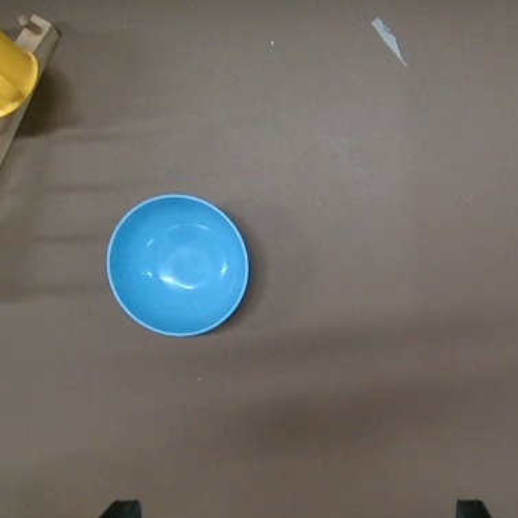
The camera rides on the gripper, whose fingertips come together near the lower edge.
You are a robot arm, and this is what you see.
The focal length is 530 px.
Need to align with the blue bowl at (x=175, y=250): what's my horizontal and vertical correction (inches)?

left 6.0in, then up 3.5in

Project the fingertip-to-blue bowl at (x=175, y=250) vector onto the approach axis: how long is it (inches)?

15.1in

